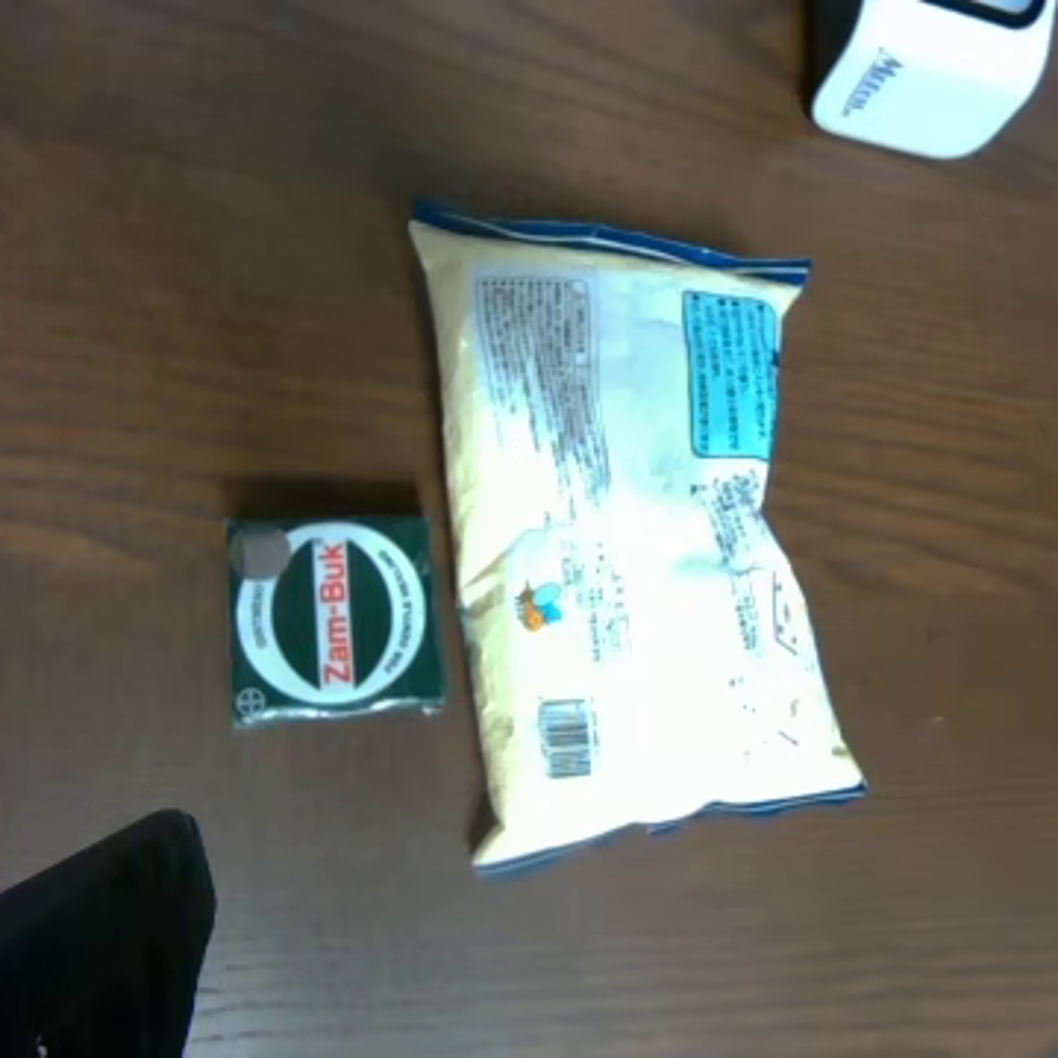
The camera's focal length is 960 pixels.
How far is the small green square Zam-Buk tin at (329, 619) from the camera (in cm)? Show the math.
Physical size ≈ 6.0 cm
Endpoints: (230, 623), (432, 615)
Apparent size = √((432 - 230)² + (623 - 615)²) = 202 px
Depth = focal length × physical size / apparent size = 960 × 6.0 / 202 = 28.5 cm
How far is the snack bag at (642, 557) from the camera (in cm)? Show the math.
Physical size ≈ 19.5 cm
Endpoints: (609, 231), (670, 822)
Apparent size = √((670 - 609)² + (822 - 231)²) = 594 px
Depth = focal length × physical size / apparent size = 960 × 19.5 / 594 = 31.5 cm
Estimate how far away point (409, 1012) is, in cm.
30.5
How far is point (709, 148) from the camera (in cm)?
39.8
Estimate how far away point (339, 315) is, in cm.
33.4
